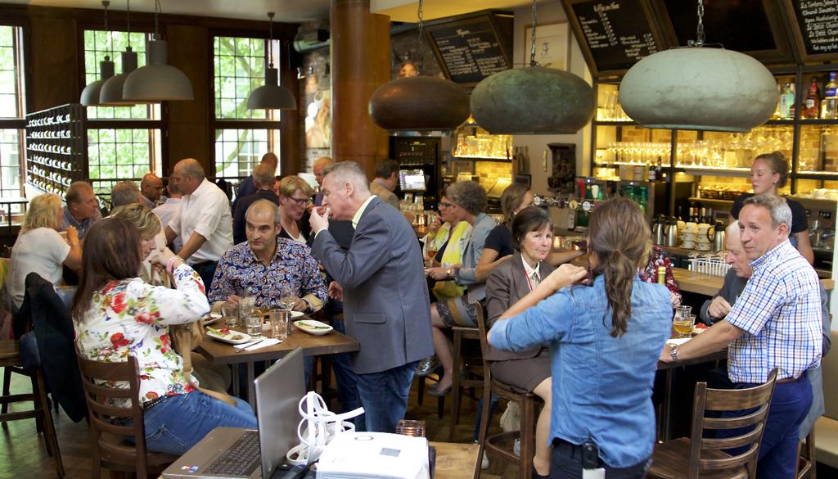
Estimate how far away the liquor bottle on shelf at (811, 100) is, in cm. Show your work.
Endpoints: (814, 78), (809, 118)
True span ≈ 33.3 cm
Apparent span = √((814 − 809)² + (118 − 78)²) = 40 px
Focal length ≈ 870 px
Distance from the camera = focal length × true span ÷ apparent span = 870 × 33.3 ÷ 40 = 724.3 cm
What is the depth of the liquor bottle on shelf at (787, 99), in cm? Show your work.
Endpoints: (788, 81), (785, 119)
True span ≈ 31.4 cm
Apparent span = √((788 − 785)² + (119 − 81)²) = 38 px
Distance from the camera = focal length × true span ÷ apparent span = 870 × 31.4 ÷ 38 = 718.9 cm
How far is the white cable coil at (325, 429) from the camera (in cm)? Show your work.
Endpoints: (318, 393), (294, 465)
True span ≈ 21.1 cm
Apparent span = √((318 − 294)² + (465 − 393)²) = 76 px
Distance from the camera = focal length × true span ÷ apparent span = 870 × 21.1 ÷ 76 = 241.5 cm
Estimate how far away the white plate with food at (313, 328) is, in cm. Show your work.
Endpoints: (293, 321), (331, 331)
True span ≈ 19.1 cm
Apparent span = √((331 − 293)² + (331 − 321)²) = 39 px
Distance from the camera = focal length × true span ÷ apparent span = 870 × 19.1 ÷ 39 = 426.1 cm
